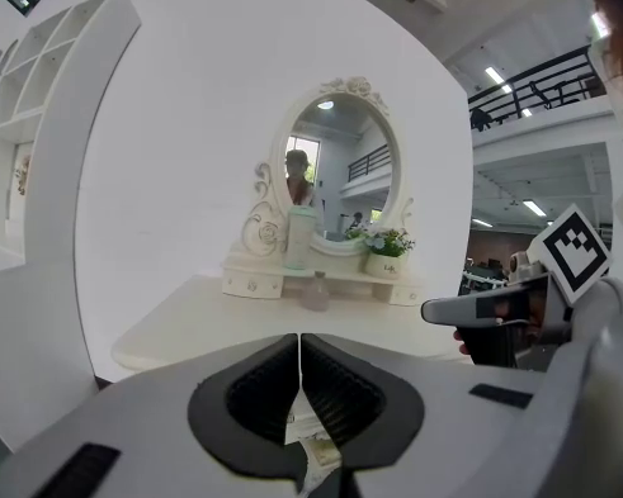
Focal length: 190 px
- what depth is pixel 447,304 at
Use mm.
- 167 mm
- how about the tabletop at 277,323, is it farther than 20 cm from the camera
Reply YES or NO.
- YES
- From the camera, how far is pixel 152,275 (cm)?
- 56.3 cm
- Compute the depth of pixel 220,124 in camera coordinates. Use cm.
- 55.1 cm
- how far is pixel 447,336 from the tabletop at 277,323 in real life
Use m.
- 0.458 m
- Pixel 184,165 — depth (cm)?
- 54.8 cm
